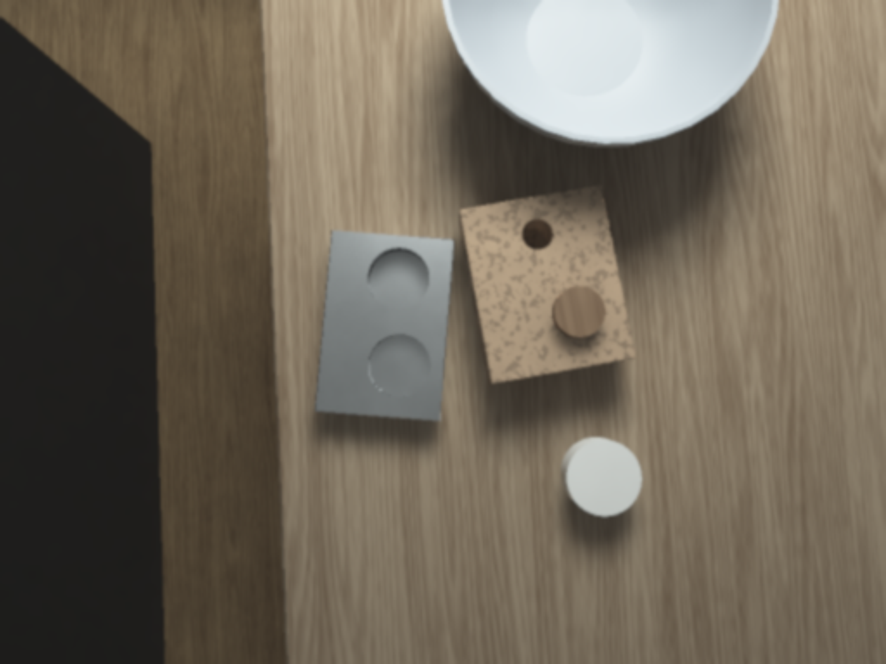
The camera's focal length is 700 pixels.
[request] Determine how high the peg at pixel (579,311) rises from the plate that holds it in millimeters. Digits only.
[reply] 8
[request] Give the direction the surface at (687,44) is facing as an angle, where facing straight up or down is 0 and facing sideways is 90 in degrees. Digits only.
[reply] 45
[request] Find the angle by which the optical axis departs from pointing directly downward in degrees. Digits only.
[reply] 5
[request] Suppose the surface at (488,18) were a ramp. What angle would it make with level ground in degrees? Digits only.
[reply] 46
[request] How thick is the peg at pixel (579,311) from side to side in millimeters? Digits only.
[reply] 28
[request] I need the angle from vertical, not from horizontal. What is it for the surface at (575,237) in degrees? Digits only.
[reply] 90
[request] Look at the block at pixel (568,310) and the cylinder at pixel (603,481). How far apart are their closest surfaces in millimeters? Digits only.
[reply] 42
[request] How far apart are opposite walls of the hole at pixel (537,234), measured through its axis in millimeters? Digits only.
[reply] 18
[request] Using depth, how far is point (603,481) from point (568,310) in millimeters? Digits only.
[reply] 100
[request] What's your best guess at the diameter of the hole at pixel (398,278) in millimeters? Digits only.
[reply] 37
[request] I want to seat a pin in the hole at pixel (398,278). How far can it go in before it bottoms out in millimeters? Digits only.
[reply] 11
